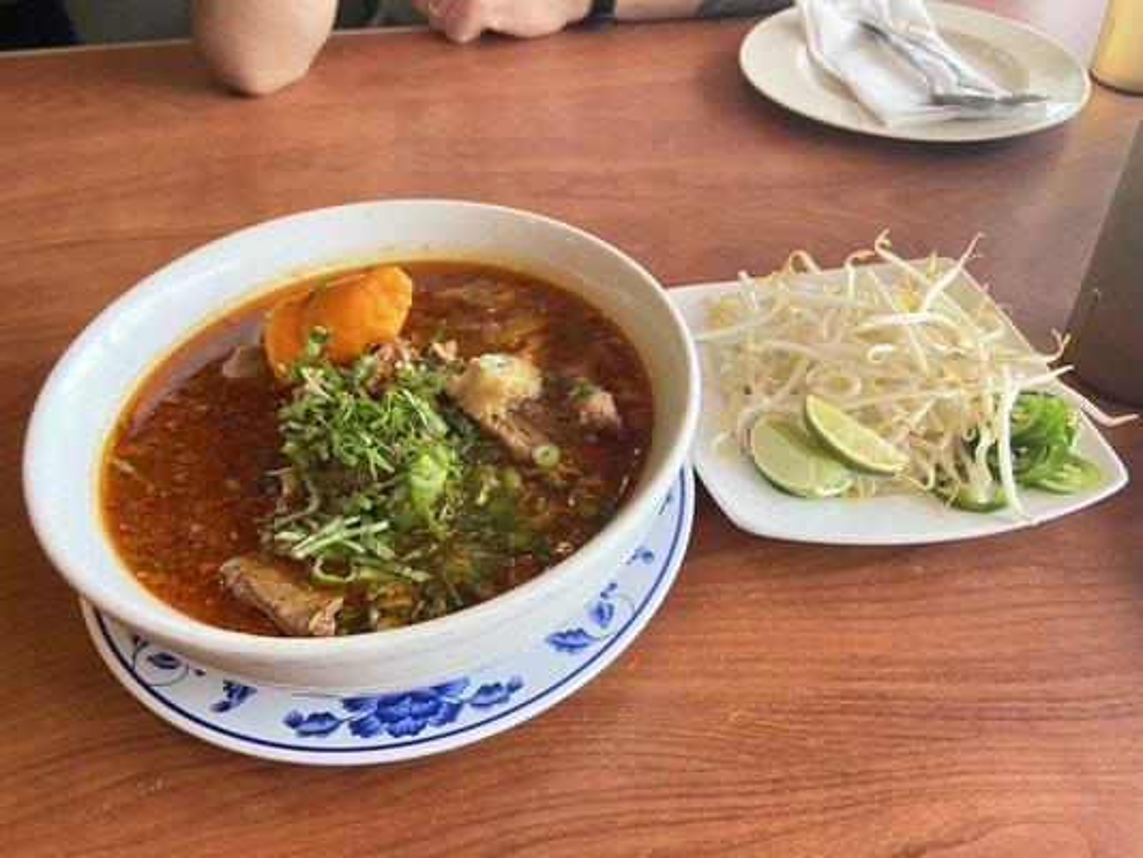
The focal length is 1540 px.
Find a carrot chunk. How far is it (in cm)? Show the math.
Position in the image: (342, 316)
Endpoints: (266, 344), (410, 290)
Apparent span = √((410 − 266)² + (344 − 290)²) = 154 px
True span ≈ 5.6 cm
Depth = focal length × true span / apparent span = 1540 × 5.6 / 154 = 56.0 cm
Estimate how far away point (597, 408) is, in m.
0.549
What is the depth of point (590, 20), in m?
0.902
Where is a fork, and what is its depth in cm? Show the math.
Position in the image: (938, 93)
Endpoints: (863, 26), (1047, 99)
Apparent span = √((1047 − 863)² + (99 − 26)²) = 198 px
True span ≈ 10.1 cm
Depth = focal length × true span / apparent span = 1540 × 10.1 / 198 = 78.6 cm
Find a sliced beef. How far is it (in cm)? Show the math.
Position in the image: (281, 595)
Endpoints: (224, 565), (333, 625)
Apparent span = √((333 − 224)² + (625 − 565)²) = 124 px
True span ≈ 4.0 cm
Depth = focal length × true span / apparent span = 1540 × 4.0 / 124 = 49.7 cm
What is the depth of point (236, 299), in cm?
59.9
